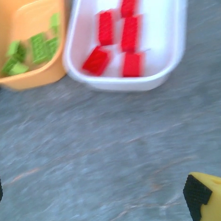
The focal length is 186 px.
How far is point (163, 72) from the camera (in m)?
0.229
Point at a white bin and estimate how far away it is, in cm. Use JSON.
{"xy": [156, 80], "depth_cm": 24.1}
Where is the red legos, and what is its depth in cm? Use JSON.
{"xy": [128, 34], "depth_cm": 31.2}
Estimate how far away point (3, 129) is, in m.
0.355
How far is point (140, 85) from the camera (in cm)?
26.1
